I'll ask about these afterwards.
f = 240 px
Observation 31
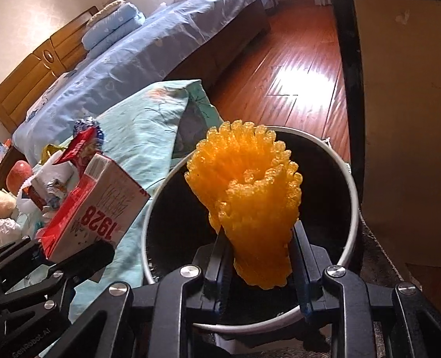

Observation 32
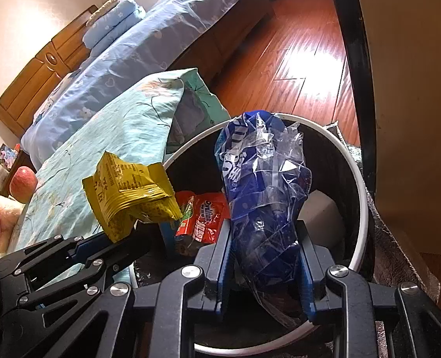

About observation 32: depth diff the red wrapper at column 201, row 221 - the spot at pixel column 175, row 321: 162 mm
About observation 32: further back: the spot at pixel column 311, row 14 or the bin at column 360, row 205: The spot at pixel column 311, row 14
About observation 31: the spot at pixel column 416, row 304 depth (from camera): 49 mm
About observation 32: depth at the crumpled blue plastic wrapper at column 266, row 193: 102 mm
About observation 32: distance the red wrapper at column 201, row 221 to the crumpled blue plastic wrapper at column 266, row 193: 130 mm
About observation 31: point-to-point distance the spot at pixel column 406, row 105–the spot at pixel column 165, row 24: 1117 mm
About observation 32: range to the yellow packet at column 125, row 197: 149 mm
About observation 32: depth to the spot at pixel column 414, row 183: 222 mm
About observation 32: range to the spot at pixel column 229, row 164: 126 mm
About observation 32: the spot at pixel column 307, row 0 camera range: 1489 mm
